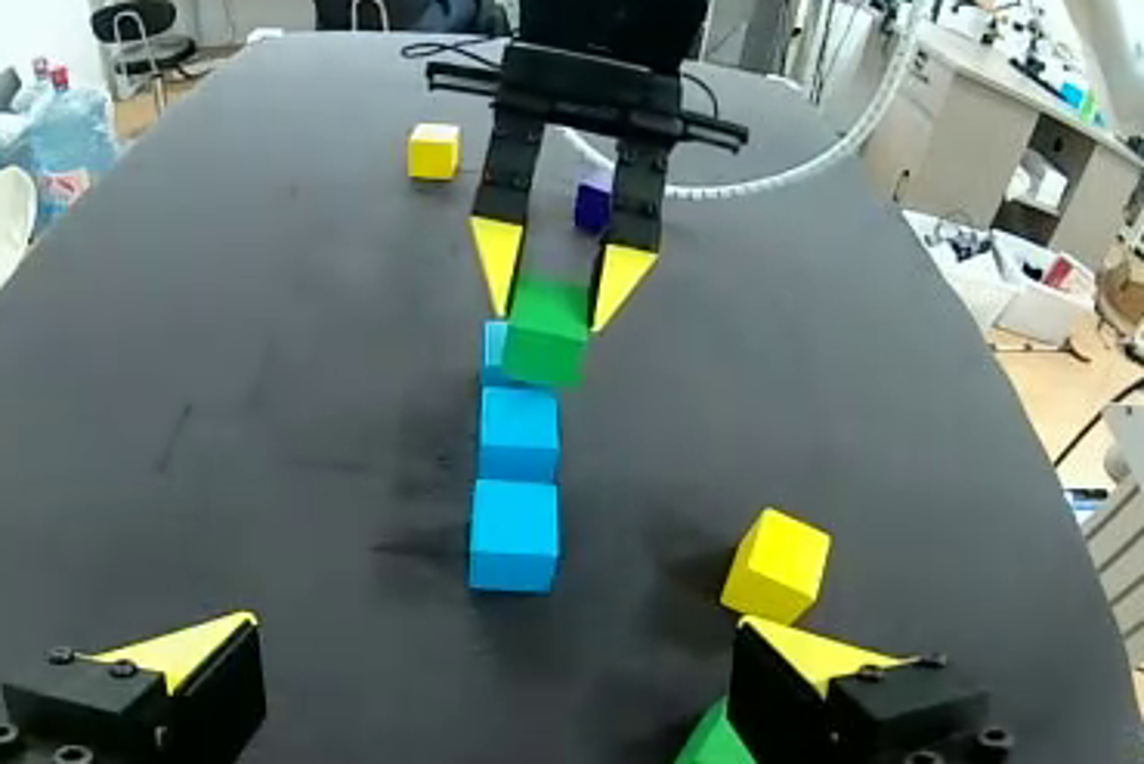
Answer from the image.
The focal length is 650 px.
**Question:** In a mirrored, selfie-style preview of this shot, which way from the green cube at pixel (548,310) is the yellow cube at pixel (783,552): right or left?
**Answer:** left

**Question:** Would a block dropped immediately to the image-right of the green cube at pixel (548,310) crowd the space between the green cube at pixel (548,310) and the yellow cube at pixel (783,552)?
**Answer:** yes

